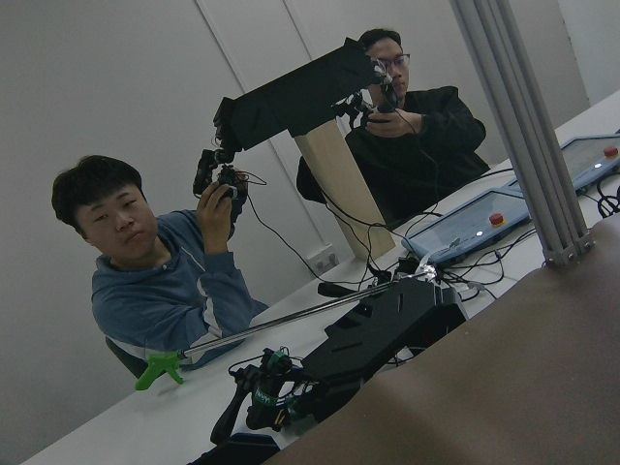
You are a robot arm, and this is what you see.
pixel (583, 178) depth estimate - 103.0 centimetres
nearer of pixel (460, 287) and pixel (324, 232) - pixel (460, 287)
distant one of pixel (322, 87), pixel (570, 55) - pixel (570, 55)
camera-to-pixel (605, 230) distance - 67.4 centimetres
